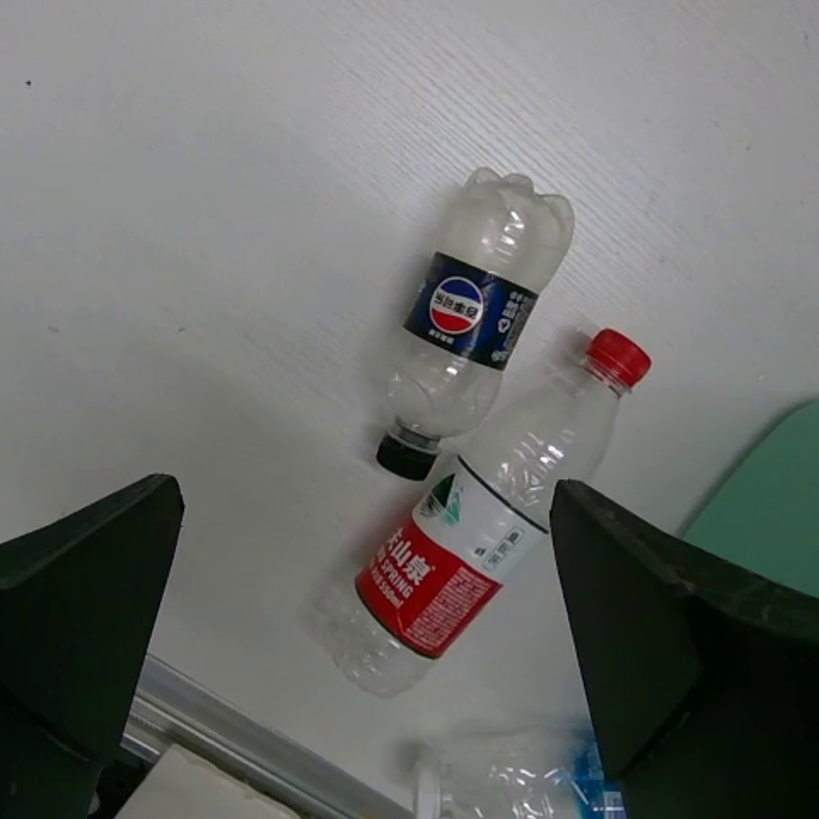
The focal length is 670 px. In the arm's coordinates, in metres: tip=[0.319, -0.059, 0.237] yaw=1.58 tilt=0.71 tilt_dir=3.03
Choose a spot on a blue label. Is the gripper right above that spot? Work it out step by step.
Blue label: at (470, 311)
Where the gripper would land: (338, 370)
Gap right in the picture ~ 0.060 m
Gap up in the picture ~ 0.034 m
Picture right, in the arm's axes = (cos(yaw), sin(yaw)) = (cos(1.58), sin(1.58)) = (-0.009, 1.000)
Picture up, in the arm's axes = (-sin(yaw), cos(yaw)) = (-1.000, -0.009)
Move = gap right * picture right + gap up * picture up = 0.060 * (-0.009, 1.000) + 0.034 * (-1.000, -0.009) = (-0.035, 0.060) m
Goal = tip + move = (0.319, -0.059) + (-0.035, 0.060) = (0.284, 0.001) m
Length of the move = sqrt((-0.035)**2 + 0.060**2) = 0.069 m
Lined up (within 0.02 m)? 0.069 >= 0.02, so no
